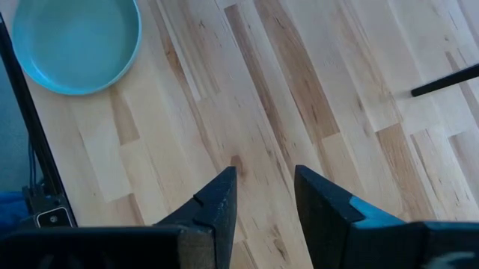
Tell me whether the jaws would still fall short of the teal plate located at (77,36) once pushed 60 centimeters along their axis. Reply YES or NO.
NO

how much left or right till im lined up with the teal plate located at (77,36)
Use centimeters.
26.1 to the left

